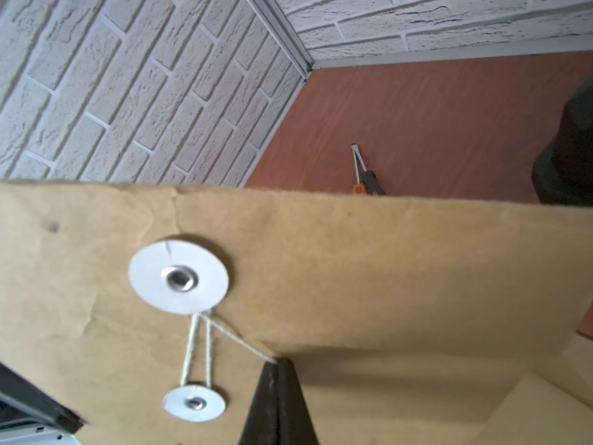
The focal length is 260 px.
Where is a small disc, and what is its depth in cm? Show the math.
Location: (195, 403)
Edge pixels: (163, 403), (225, 403)
Apparent size = 225 − 163 = 62 px
True size ≈ 2.5 cm
Depth = focal length × true size / apparent size = 260 × 2.5 / 62 = 10.5 cm
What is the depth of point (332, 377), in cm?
9.3
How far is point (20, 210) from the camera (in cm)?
6.5
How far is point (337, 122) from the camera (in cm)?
51.0
